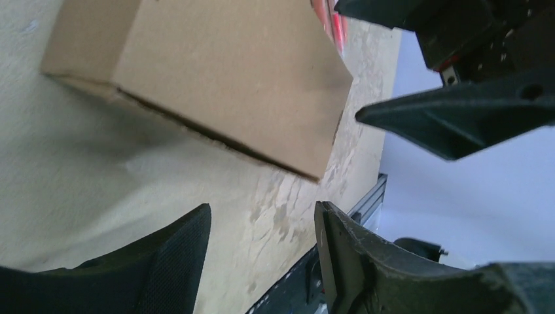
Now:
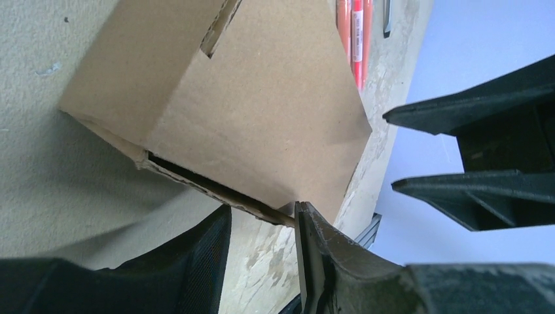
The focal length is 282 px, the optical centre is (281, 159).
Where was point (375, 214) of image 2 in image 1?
[381, 174]
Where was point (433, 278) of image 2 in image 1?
on the gripper
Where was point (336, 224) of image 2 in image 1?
[338, 183]
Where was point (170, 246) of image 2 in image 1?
on the gripper
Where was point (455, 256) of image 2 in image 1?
[463, 205]
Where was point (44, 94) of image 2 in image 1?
[28, 51]
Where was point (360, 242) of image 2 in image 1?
[368, 202]
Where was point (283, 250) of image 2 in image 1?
[285, 206]
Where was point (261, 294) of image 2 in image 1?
[270, 248]
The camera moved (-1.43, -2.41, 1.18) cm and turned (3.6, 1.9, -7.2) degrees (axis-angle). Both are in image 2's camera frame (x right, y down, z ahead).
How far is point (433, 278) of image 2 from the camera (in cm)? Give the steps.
Same point in image 1: it moves with the camera, so can't triangulate
Estimated depth ≈ 3.3 cm
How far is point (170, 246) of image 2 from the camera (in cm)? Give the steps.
Same point in image 1: it moves with the camera, so can't triangulate
Estimated depth ≈ 8.8 cm
